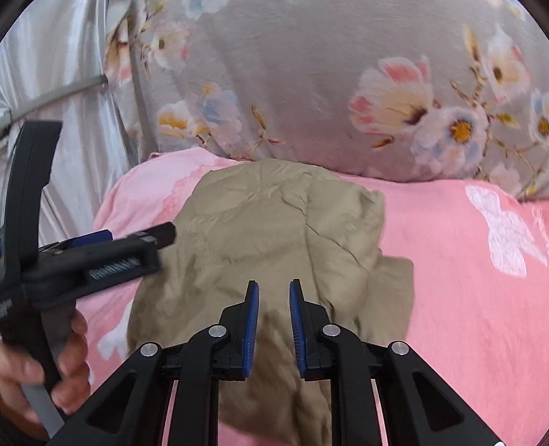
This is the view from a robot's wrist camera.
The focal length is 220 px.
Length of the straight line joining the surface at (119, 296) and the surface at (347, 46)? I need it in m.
Around 0.612 m
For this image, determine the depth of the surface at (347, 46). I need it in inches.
Around 11.8 in
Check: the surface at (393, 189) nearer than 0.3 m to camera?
No
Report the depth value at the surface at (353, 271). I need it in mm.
Around 169 mm
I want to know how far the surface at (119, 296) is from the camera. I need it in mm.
Around 320 mm
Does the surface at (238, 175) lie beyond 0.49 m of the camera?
No
